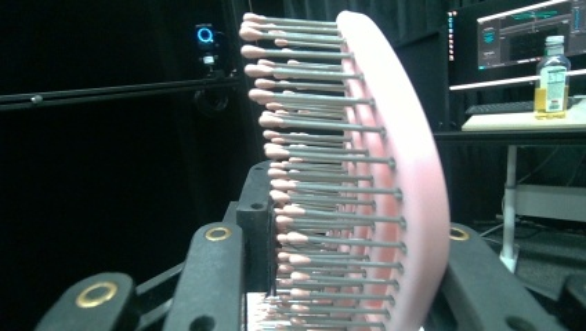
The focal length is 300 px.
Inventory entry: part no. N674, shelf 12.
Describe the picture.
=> A pink hairbrush with grey bristles stands upright near black gripper jaws, with a desk, a monitor and a bottle of yellow liquid in the background.
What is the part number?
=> N674
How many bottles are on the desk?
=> There is one bottle on the desk.
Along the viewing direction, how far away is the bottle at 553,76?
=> 91.7 centimetres
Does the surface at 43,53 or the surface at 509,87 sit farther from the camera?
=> the surface at 509,87
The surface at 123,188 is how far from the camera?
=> 105.0 centimetres
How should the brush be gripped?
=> Grip it gently by its smooth pink body, avoiding bending the bristles.
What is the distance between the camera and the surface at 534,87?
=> 131.3 centimetres
